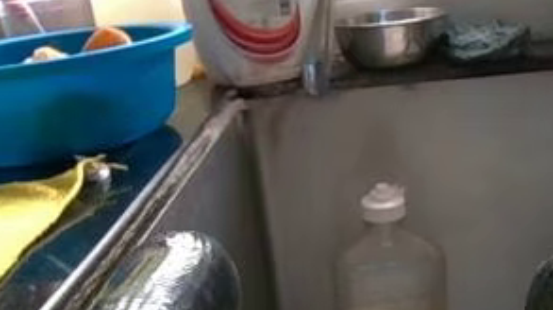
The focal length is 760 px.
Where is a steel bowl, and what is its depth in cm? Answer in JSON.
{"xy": [380, 40], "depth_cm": 52.3}
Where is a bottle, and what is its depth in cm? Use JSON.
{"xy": [393, 273], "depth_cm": 51.5}
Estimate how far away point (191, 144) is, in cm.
41.5
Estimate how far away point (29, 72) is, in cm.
35.6
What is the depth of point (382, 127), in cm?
54.9
